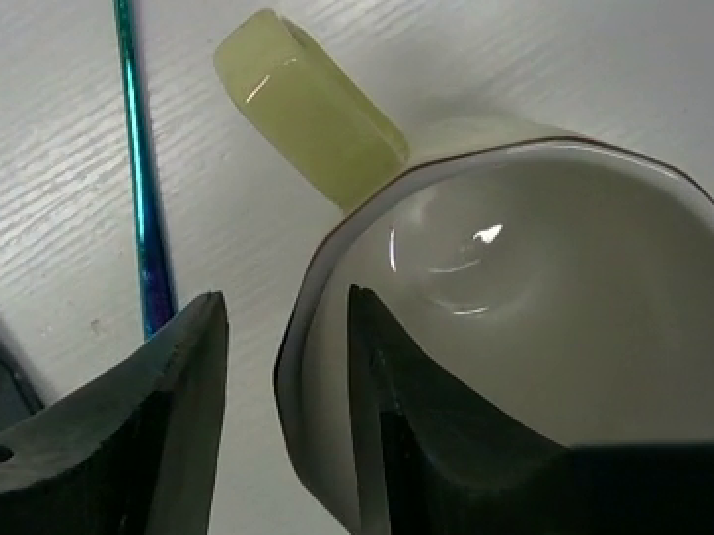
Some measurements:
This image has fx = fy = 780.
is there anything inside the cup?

no, the cup looks empty.

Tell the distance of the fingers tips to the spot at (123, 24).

about 0.121 meters

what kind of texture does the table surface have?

a faint wood grain

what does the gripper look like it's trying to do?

grab the cup by its rim

